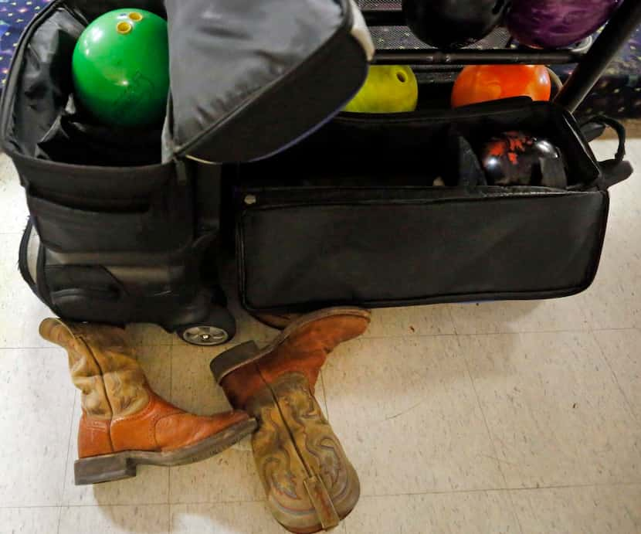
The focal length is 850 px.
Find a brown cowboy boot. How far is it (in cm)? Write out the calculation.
Position in the image: (131, 410)
Endpoints: (40, 333), (199, 460)
Size in the image = sqrt((199 - 40)**2 + (460 - 333)**2) = 203 px
Actual size ~ 37.9 cm
Depth = focal length * actual size / size in the image = 850 * 37.9 / 203 = 158.7 cm
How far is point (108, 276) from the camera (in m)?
1.528
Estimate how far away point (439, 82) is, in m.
2.008
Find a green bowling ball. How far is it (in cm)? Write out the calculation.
Position in the image: (123, 68)
Endpoints: (122, 125), (125, 9)
Size in the image = sqrt((125 - 122)**2 + (125 - 9)**2) = 116 px
Actual size ~ 20.3 cm
Depth = focal length * actual size / size in the image = 850 * 20.3 / 116 = 148.8 cm
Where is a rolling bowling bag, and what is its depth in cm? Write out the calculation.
Position in the image: (421, 211)
Endpoints: (235, 229), (631, 171)
Size in the image = sqrt((631 - 235)**2 + (229 - 171)**2) = 400 px
Actual size ~ 79.1 cm
Depth = focal length * actual size / size in the image = 850 * 79.1 / 400 = 168.1 cm
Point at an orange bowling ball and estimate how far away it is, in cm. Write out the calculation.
Position in the image: (500, 83)
Endpoints: (454, 87), (550, 79)
Size in the image = sqrt((550 - 454)**2 + (87 - 79)**2) = 96 px
Actual size ~ 21.2 cm
Depth = focal length * actual size / size in the image = 850 * 21.2 / 96 = 187.7 cm
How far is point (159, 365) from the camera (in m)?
1.722
